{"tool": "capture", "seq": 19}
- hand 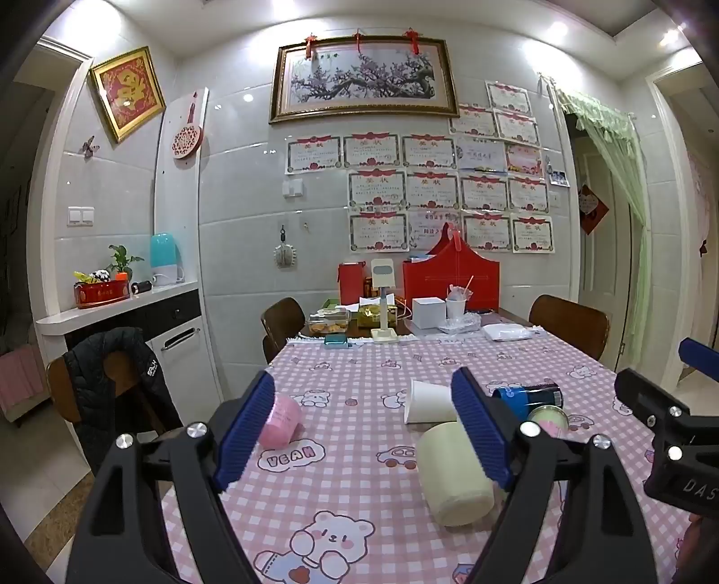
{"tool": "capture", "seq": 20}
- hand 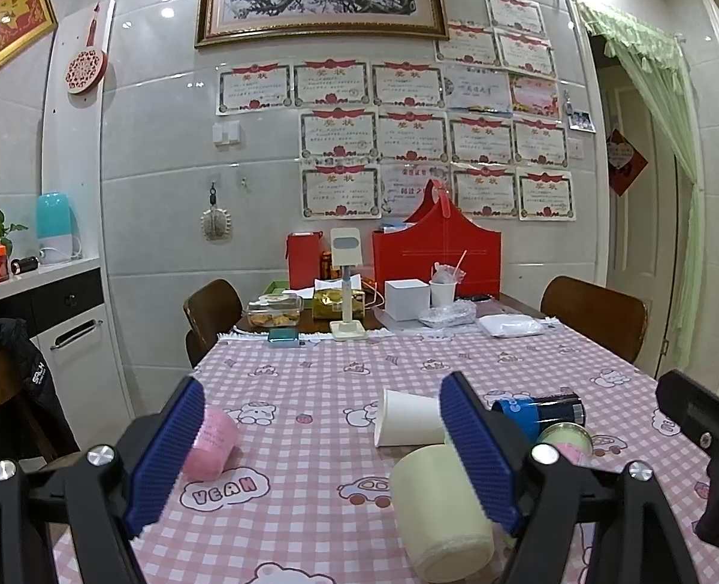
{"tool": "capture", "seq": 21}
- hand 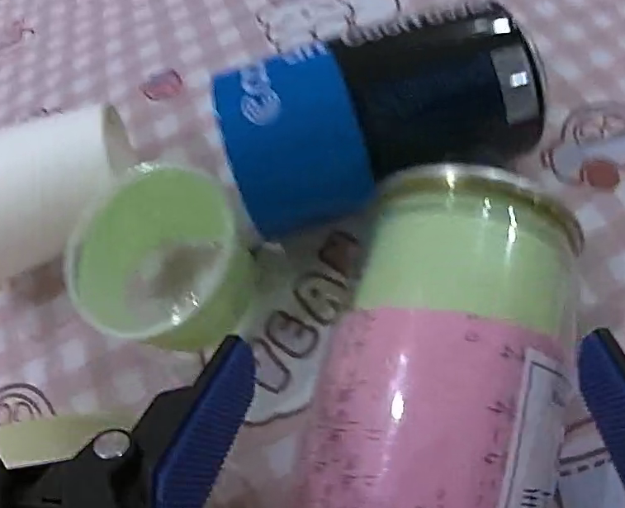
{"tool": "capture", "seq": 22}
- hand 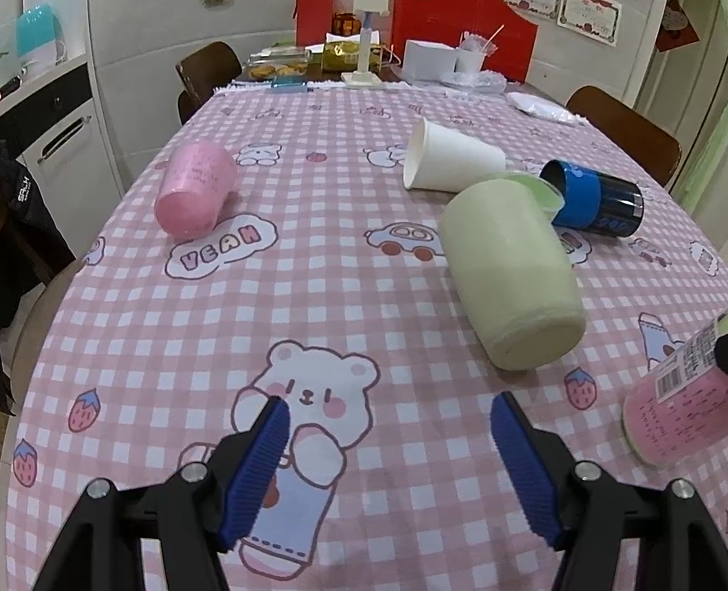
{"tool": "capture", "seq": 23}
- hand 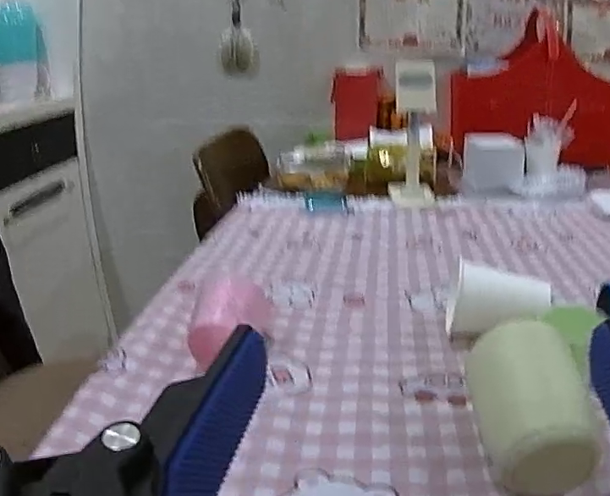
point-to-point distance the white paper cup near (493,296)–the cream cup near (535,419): 181 mm.
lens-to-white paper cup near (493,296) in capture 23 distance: 428 mm.
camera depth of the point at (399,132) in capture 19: 1165 mm.
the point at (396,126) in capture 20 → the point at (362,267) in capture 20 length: 525 mm.
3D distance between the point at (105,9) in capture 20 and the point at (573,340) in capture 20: 2069 mm.
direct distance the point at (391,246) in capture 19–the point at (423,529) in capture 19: 1178 mm.
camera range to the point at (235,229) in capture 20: 1261 mm.
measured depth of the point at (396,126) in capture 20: 1224 mm.
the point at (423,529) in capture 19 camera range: 207 mm.
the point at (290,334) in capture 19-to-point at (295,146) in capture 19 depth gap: 246 mm.
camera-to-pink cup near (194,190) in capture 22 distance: 246 mm.
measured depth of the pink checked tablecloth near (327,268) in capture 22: 259 mm.
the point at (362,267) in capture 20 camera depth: 1310 mm.
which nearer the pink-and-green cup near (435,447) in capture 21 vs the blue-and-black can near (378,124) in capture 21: The pink-and-green cup.
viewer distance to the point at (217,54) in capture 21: 268 mm.
